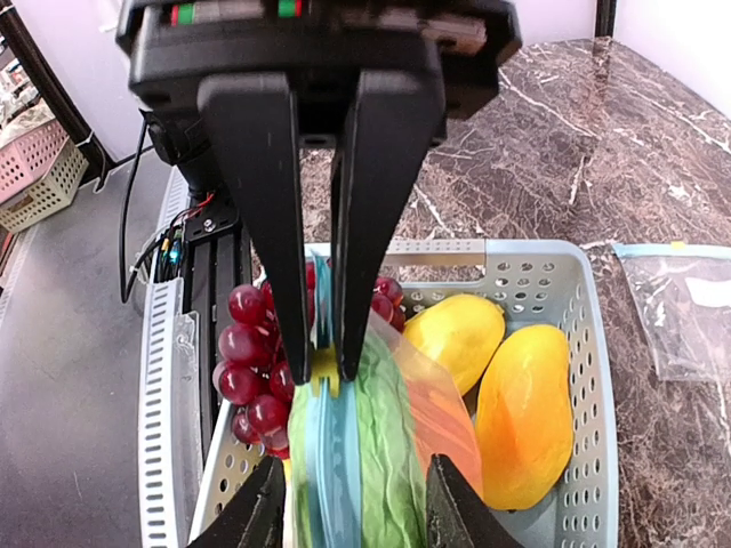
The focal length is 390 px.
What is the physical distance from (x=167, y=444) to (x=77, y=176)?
58.4 cm

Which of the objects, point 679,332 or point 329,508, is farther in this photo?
point 679,332

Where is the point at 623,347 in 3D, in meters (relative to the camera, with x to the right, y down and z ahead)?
(0.207, 0.056, 0.250)

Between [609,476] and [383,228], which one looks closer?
[383,228]

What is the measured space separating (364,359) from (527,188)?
32.3 cm

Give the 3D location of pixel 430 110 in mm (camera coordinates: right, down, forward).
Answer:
(16, -35, 78)

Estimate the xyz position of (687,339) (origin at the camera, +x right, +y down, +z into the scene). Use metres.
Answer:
(0.258, 0.050, 0.225)

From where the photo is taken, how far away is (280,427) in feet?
0.574

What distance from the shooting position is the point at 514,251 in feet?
0.733

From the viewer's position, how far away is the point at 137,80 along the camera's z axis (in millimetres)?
68

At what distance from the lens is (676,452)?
19.2 cm

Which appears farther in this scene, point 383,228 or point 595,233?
point 595,233

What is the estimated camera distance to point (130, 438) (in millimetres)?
293

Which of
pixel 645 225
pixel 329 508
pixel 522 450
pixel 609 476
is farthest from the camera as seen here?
pixel 645 225

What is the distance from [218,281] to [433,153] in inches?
10.70

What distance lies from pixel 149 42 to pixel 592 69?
2.142ft

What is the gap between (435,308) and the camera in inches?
9.61

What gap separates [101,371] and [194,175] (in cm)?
25.0

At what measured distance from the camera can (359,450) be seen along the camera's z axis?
95 millimetres

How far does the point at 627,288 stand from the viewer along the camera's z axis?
27.7cm

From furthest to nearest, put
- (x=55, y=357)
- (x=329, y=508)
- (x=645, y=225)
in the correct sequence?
1. (x=55, y=357)
2. (x=645, y=225)
3. (x=329, y=508)

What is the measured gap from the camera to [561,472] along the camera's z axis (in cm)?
18.5

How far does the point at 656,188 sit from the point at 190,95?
44.1 cm
